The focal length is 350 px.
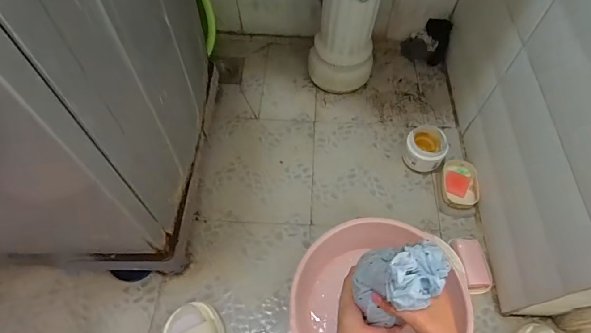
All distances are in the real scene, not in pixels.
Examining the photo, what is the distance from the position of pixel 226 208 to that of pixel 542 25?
0.735 metres

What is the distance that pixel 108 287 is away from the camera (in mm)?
716

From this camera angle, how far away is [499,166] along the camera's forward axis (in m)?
0.735

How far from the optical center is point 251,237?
30.47 inches

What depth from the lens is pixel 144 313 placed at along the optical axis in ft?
2.301

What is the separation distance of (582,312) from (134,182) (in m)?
0.825

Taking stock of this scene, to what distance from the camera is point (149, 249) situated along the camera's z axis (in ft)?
2.101

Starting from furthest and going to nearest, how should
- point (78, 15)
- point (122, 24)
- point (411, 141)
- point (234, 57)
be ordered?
point (234, 57), point (411, 141), point (122, 24), point (78, 15)

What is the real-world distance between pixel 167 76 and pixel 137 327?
1.577 feet

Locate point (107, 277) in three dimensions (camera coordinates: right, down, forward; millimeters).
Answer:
(-378, 225, 723)

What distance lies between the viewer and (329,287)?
672mm

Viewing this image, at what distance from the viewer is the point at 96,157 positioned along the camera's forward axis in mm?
427

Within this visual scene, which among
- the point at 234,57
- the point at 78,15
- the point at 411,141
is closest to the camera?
the point at 78,15

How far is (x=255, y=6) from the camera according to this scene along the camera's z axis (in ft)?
3.489

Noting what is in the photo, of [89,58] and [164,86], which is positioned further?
[164,86]

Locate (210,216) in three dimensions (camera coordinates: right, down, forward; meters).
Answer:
(-0.190, 0.114, 0.804)

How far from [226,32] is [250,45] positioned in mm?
94

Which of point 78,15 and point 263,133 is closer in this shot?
point 78,15

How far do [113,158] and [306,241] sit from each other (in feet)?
1.455

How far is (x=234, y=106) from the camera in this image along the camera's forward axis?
39.16 inches

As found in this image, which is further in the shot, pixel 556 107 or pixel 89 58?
pixel 556 107

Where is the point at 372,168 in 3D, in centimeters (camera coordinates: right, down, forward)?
(19.9, 0.5, 87.8)
